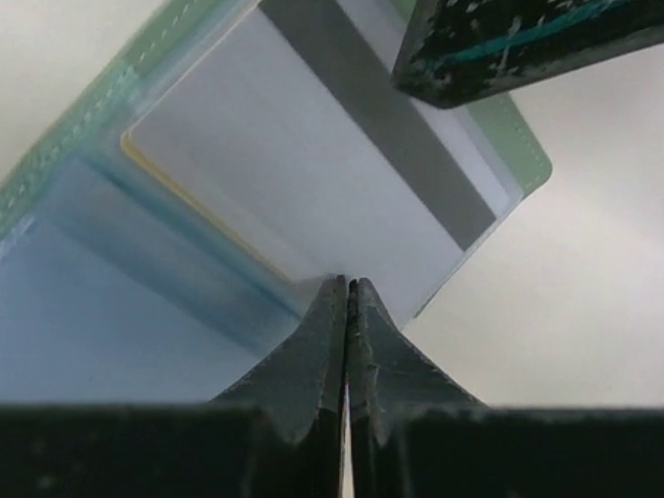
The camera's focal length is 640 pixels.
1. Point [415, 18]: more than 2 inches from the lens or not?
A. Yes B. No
A
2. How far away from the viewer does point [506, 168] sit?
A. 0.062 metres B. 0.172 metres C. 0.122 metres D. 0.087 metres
B
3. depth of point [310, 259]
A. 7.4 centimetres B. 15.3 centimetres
B
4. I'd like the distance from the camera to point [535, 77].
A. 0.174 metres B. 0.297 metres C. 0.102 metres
C
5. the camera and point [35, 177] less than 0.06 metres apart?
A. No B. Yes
A
